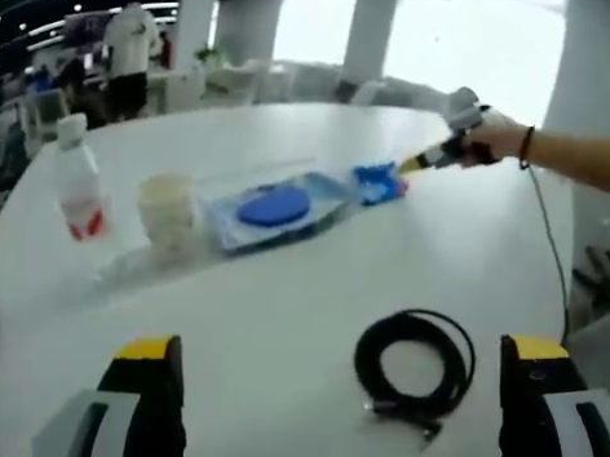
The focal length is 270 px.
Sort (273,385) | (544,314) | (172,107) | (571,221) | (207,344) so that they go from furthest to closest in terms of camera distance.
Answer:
1. (172,107)
2. (571,221)
3. (544,314)
4. (207,344)
5. (273,385)

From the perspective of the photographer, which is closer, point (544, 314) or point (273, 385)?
point (273, 385)

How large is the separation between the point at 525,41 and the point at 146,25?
10.388 ft

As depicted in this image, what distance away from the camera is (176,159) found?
0.521m

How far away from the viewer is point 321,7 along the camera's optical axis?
285.7cm

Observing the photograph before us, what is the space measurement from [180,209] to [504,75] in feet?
8.152

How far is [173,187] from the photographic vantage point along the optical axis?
27.5cm

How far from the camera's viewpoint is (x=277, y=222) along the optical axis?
35.3cm

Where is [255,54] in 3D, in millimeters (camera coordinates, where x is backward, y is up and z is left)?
(-4238, 3129, 999)

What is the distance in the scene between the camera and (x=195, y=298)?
251mm

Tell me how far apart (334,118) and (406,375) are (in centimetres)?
96.3

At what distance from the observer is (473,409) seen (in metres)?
0.165

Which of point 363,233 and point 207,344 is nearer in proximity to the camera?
point 207,344

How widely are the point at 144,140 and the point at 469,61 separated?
8.164 ft

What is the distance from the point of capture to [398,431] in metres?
0.158

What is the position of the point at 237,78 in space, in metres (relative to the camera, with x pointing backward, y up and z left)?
(-2.742, 1.695, 0.820)

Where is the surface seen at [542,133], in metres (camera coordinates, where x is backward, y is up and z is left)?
(-0.280, 0.145, -0.352)

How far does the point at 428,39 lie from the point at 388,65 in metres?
0.550

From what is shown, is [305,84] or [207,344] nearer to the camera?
[207,344]

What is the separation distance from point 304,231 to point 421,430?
0.273 metres

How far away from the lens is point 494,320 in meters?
0.250

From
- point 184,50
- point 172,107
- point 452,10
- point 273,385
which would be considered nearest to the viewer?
point 273,385

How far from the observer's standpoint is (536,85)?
52.83 inches
